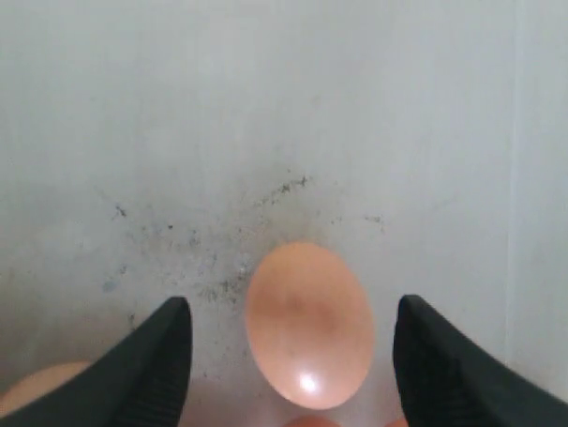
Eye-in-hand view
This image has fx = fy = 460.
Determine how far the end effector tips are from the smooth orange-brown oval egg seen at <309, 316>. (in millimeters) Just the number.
20
